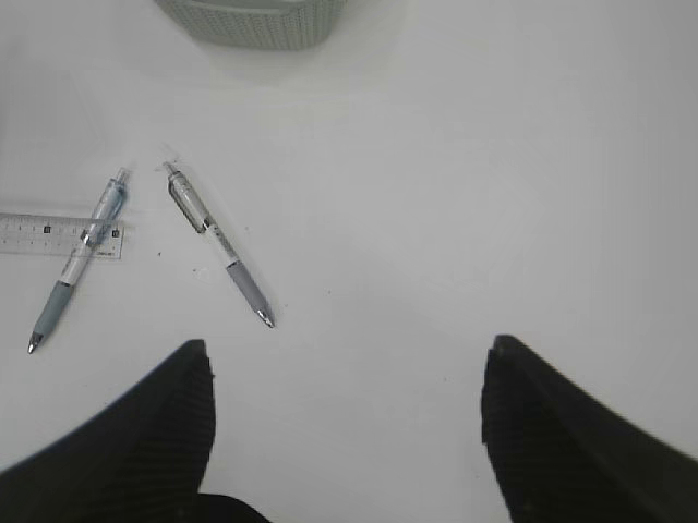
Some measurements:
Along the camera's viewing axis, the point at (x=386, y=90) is 42cm out.
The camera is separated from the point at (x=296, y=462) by 39cm.
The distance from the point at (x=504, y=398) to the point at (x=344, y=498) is 32cm.
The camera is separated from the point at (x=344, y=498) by 38cm.
